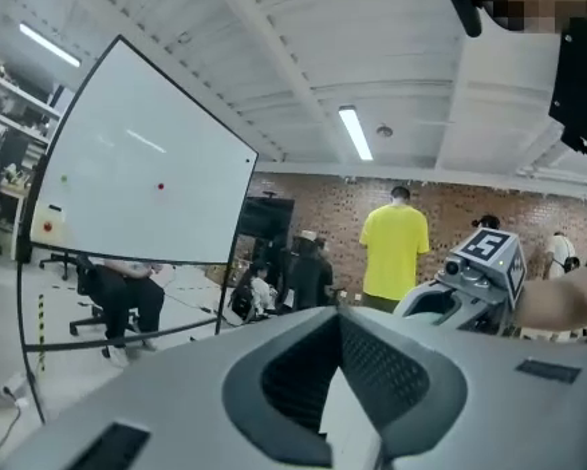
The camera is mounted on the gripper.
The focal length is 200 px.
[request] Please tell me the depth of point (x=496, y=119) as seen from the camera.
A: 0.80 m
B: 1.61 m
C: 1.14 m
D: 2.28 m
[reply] B
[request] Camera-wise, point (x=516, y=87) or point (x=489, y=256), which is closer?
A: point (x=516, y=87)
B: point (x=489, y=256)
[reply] B
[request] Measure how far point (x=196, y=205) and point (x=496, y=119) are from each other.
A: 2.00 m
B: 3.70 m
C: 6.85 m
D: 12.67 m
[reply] B
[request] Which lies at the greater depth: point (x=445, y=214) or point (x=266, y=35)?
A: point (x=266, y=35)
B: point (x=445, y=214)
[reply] B
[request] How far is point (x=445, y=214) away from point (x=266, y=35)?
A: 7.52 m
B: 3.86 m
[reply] B
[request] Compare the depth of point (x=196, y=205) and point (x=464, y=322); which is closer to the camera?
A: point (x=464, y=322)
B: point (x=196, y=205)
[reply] A
